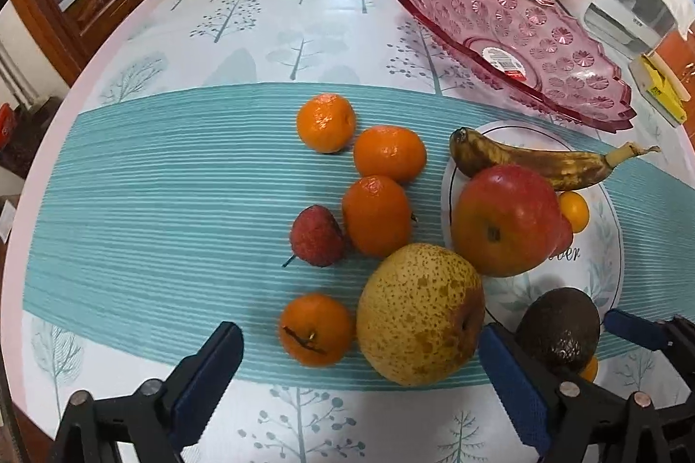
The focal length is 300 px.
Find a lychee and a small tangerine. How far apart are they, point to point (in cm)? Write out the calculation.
Lychee: at (316, 235), depth ~ 15.8 cm
Small tangerine: at (316, 329), depth ~ 14.0 cm
Gap in the image plane ~ 4.6 cm
Depth gap = 15.8 - 14.0 = 1.8 cm
Distance = sqrt(gap in the image plane**2 + depth gap**2) = sqrt(4.6**2 + 1.8**2) = 4.9 cm
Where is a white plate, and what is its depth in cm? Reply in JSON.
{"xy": [597, 224], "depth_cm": 21.0}
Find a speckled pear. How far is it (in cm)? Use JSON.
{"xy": [420, 313], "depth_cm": 12.0}
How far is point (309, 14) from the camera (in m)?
0.26
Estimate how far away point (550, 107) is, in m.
0.15
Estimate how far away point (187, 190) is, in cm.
19.0
